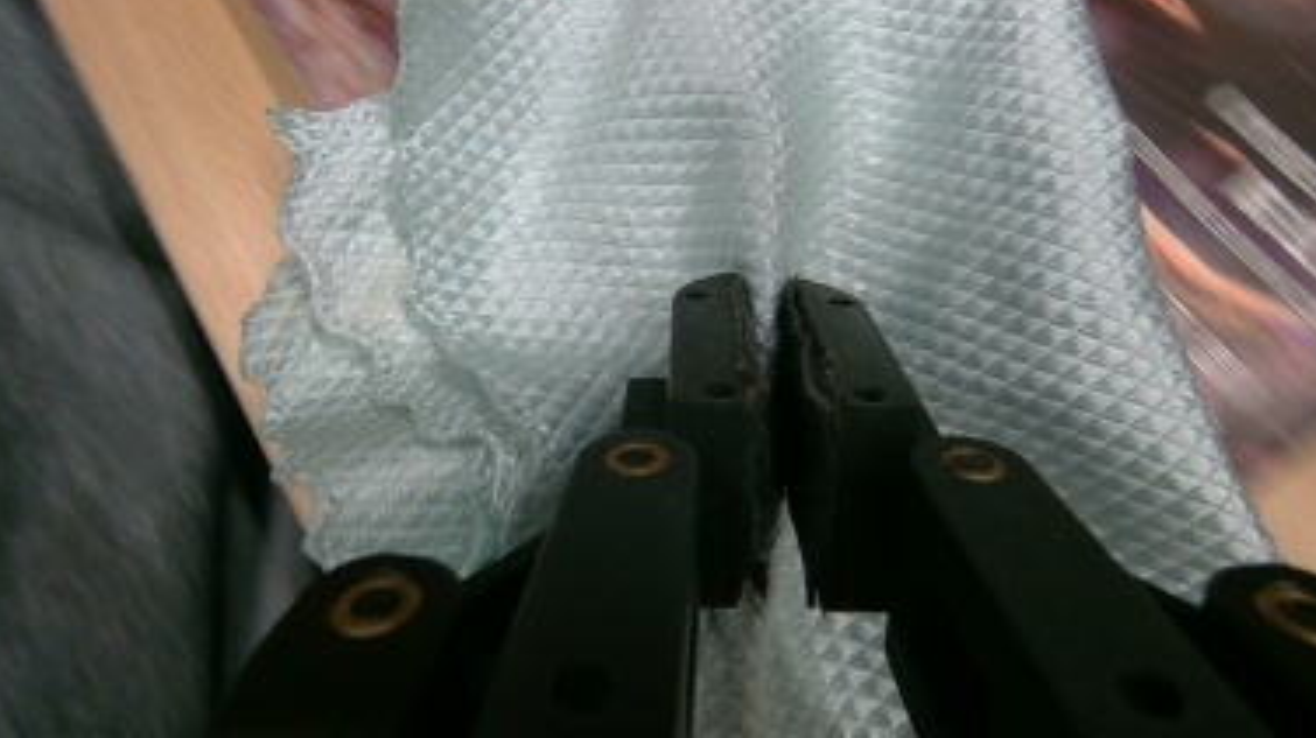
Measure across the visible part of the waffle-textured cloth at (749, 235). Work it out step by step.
Real span ~ 11.4 cm
Opposite edges: (285, 220), (1142, 248)
Span in pixels = sqrt((1142 - 285)**2 + (248 - 220)**2) = 857 px
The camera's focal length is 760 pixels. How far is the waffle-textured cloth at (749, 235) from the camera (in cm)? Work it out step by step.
Distance from the camera = focal length * real span / span in pixels = 760 * 11.4 / 857 = 10.1 cm
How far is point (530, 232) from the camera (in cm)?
10.3
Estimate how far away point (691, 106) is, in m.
0.101
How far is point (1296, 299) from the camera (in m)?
0.130
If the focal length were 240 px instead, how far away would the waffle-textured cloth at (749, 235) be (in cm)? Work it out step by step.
Distance from the camera = focal length * real span / span in pixels = 240 * 11.4 / 857 = 3.2 cm
